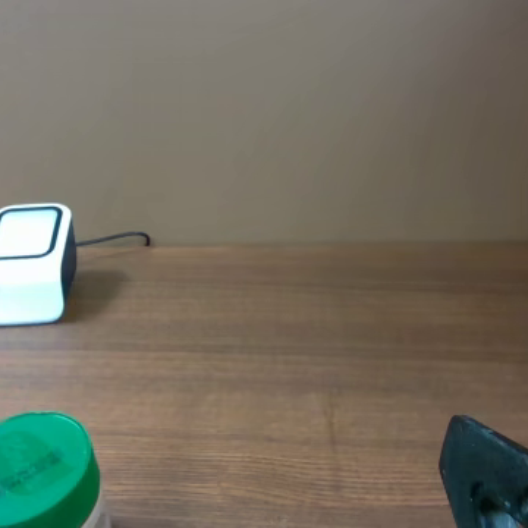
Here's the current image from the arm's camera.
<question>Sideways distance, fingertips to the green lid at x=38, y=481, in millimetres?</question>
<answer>About 76 millimetres left, I think.</answer>
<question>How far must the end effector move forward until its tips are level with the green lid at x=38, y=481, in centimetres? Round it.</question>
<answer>It's 7 centimetres.</answer>
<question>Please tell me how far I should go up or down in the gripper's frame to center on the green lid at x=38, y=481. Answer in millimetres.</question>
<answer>It's 100 millimetres down.</answer>
